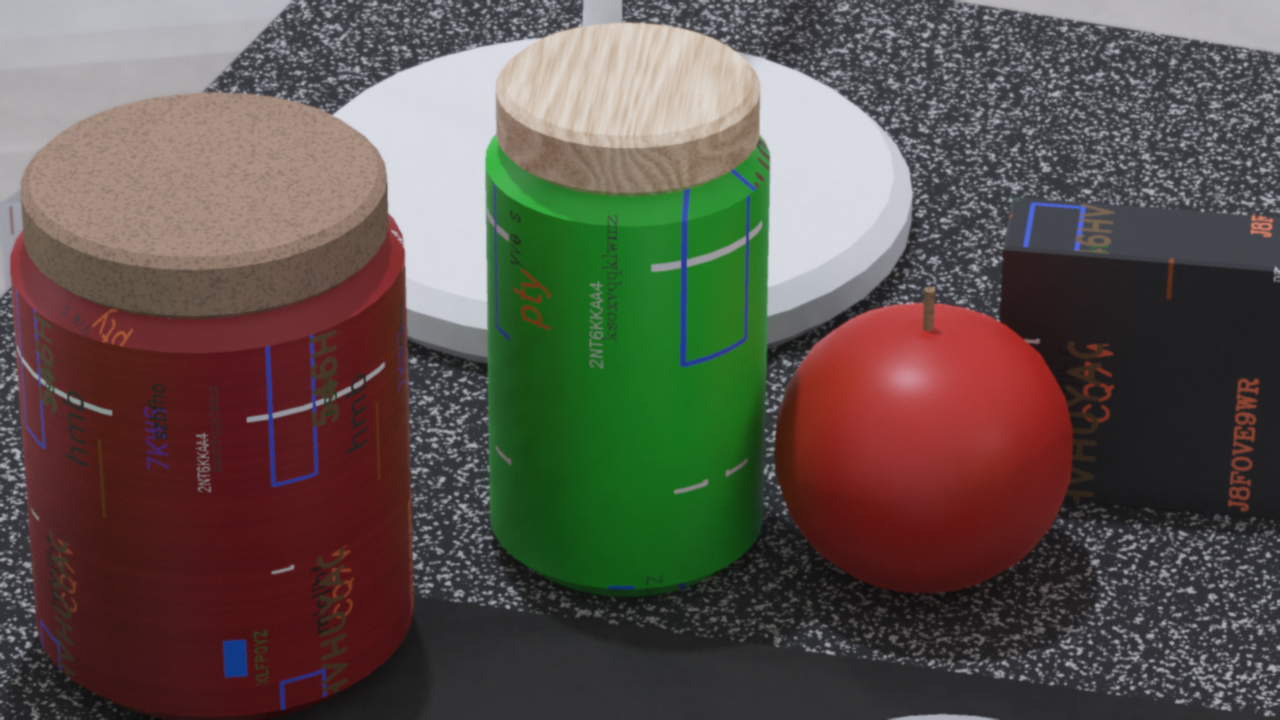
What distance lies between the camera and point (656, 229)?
1.015 meters

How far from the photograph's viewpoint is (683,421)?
104.2 cm

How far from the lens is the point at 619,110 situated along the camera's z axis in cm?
101.8

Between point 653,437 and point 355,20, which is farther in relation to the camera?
point 355,20

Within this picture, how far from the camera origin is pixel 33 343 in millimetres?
987

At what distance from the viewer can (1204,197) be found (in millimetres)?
1238

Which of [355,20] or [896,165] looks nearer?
[896,165]

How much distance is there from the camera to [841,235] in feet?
3.878

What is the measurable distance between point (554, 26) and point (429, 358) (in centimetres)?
19.0

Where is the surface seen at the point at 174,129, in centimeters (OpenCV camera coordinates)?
(-10.1, -5.0, 100.9)

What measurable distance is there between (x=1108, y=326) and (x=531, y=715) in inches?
6.63

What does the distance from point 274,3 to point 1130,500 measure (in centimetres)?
113.8

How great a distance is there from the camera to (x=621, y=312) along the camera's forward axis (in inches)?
40.35

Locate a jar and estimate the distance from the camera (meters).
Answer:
(214, 405), 0.972 meters

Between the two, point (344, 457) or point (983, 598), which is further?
point (983, 598)

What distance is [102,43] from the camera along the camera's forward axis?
7.094 feet

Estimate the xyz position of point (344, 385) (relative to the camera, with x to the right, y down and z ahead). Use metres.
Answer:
(-0.063, 0.005, 0.985)

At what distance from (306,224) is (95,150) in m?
0.058
